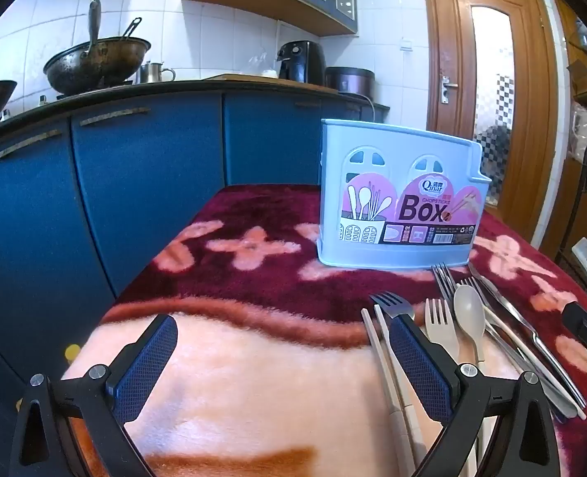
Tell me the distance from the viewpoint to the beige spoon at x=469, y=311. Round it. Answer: 0.16 m
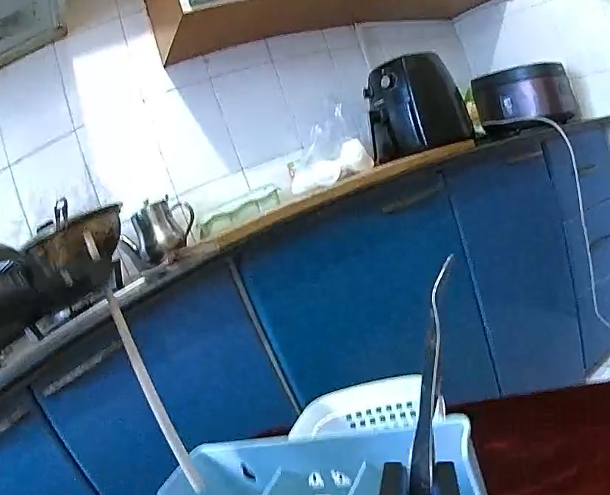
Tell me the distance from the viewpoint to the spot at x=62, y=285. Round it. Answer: 0.22 m
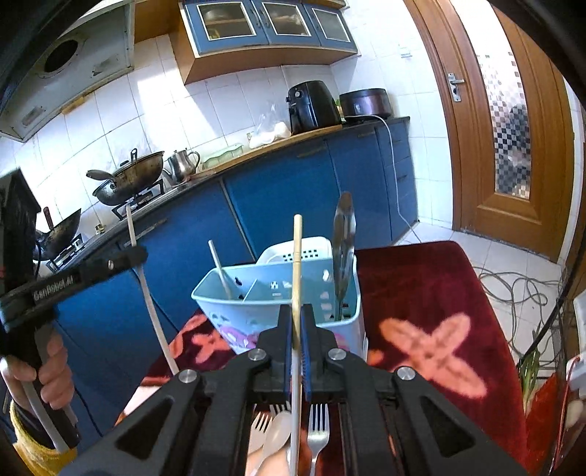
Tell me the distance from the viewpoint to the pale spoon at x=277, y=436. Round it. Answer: 0.19 m
